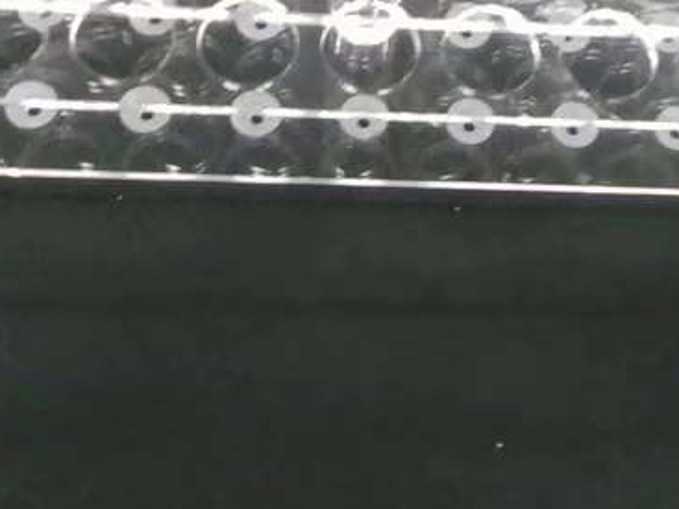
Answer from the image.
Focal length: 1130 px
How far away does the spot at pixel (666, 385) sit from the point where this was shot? Roughly 23.6 cm.
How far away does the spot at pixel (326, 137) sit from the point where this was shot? Roughly 24.8 cm.
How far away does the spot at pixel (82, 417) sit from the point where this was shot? Roughly 23.0 cm.
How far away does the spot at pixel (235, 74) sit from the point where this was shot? Roughly 22.0 cm.
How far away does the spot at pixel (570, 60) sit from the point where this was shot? Roughly 22.2 cm.
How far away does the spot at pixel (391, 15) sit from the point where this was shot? Roughly 19.6 cm.
